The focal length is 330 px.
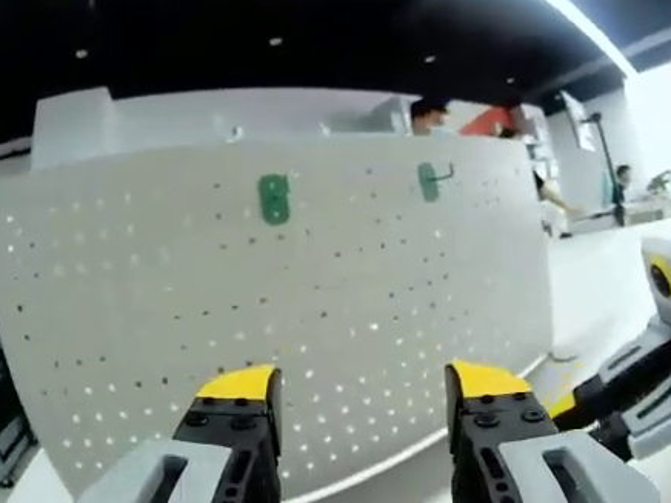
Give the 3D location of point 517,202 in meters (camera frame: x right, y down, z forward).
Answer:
(0.274, -0.069, 0.434)

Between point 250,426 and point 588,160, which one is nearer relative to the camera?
point 250,426

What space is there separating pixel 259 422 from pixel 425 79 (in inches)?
150.07

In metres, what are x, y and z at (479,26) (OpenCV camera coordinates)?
(1.410, -2.202, 2.447)

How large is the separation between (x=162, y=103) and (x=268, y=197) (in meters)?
2.790

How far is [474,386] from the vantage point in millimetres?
87

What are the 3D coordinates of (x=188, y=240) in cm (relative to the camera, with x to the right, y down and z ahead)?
(-12.2, -0.6, 25.3)

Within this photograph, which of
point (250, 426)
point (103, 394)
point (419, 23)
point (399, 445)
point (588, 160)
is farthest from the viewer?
point (588, 160)

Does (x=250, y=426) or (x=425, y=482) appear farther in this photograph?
(x=425, y=482)

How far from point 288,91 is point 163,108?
1.182 m

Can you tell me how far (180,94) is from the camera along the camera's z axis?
2.405m

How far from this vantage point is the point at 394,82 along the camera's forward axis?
315.2cm

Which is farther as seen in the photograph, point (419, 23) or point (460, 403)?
point (419, 23)

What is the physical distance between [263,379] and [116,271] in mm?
204

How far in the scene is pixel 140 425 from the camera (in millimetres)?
223

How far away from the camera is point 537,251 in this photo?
45.2 cm

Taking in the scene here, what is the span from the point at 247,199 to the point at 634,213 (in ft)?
10.186

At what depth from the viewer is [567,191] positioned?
3.897 m

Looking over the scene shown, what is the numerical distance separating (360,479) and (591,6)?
4.106 m

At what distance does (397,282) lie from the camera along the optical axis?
0.335 meters

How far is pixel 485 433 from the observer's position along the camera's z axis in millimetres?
63

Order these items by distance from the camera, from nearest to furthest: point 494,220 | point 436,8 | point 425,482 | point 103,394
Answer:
point 103,394
point 425,482
point 494,220
point 436,8

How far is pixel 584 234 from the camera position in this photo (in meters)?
1.493
